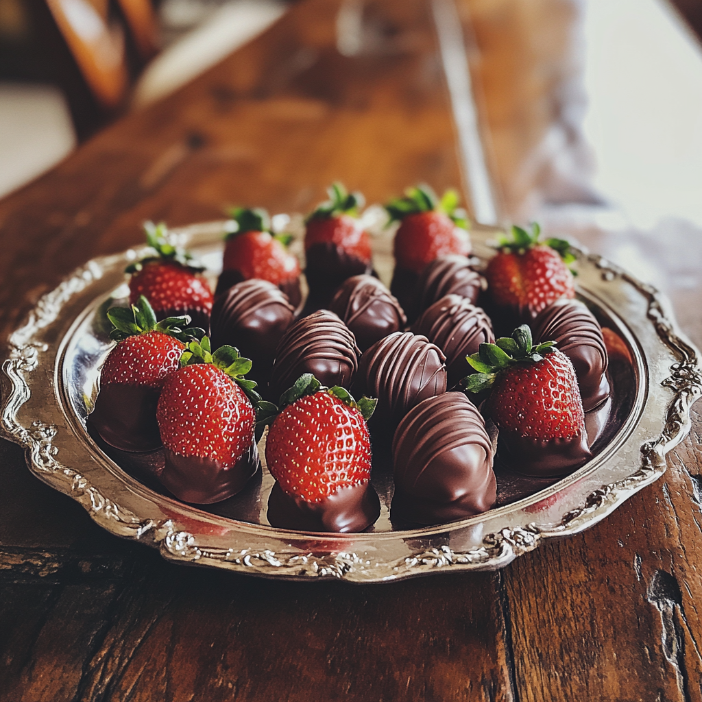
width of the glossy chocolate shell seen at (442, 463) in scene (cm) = 2.8
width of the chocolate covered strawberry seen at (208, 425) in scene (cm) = 2.8
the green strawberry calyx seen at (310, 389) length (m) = 0.034
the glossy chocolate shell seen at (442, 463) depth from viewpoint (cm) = 34.0
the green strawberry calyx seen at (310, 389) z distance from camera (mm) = 349
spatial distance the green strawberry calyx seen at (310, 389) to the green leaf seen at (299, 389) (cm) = 0.4
